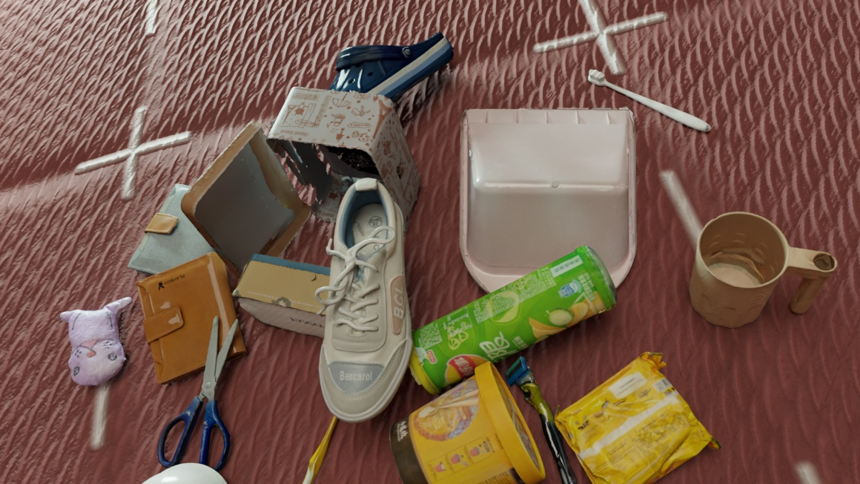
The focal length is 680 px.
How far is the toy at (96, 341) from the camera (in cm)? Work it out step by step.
Edges: (95, 310), (95, 386)
Actual span parallel to the image plane ≈ 9.0 cm
Apparent span = 386 − 310 = 76 px
Depth = focal length × actual span / apparent span = 680 × 9.0 / 76 = 80.5 cm
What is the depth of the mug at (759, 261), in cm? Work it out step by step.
Edges: (692, 266), (837, 265)
Actual span parallel to the image plane ≈ 14.7 cm
Apparent span = √((837 − 692)² + (266 − 265)²) = 145 px
Depth = focal length × actual span / apparent span = 680 × 14.7 / 145 = 68.9 cm
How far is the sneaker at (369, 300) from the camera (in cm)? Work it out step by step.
Edges: (359, 178), (368, 420)
Actual span parallel to the image plane ≈ 23.6 cm
Apparent span = √((368 − 359)² + (420 − 178)²) = 242 px
Depth = focal length × actual span / apparent span = 680 × 23.6 / 242 = 66.3 cm
